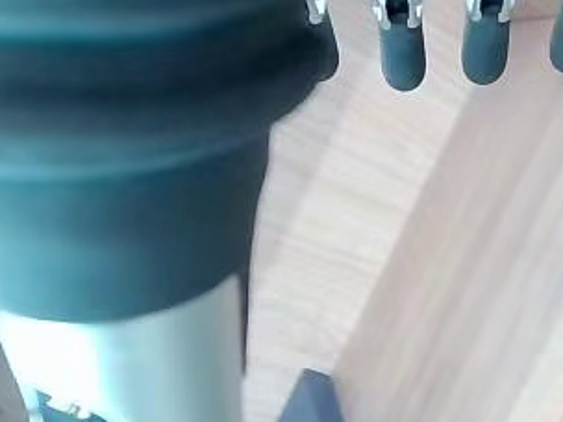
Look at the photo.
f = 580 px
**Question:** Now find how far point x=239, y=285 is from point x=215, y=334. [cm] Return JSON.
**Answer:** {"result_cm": 0.6}

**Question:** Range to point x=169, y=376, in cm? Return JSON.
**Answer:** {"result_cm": 7.0}

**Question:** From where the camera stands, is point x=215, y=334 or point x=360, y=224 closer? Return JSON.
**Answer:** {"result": "point x=215, y=334"}

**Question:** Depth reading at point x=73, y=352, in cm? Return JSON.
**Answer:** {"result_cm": 6.7}

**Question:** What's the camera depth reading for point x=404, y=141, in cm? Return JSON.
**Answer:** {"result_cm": 47.4}

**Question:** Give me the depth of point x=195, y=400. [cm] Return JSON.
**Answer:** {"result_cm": 7.3}

